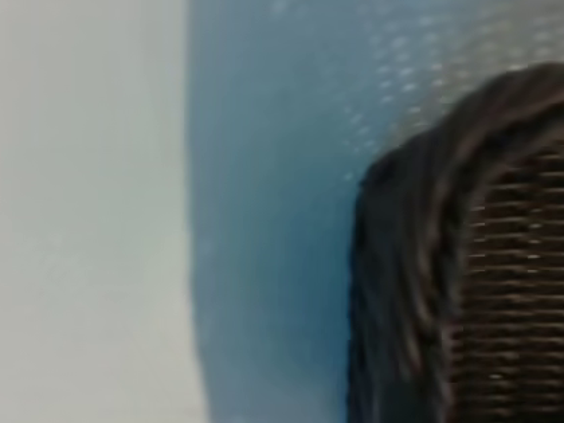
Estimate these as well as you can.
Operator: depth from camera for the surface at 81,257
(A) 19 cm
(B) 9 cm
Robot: A
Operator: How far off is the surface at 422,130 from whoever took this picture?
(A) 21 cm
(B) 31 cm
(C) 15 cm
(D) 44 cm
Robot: A
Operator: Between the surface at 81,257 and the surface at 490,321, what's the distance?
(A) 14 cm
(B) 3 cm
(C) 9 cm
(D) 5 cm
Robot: A
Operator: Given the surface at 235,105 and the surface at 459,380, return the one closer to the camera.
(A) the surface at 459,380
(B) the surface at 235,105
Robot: B
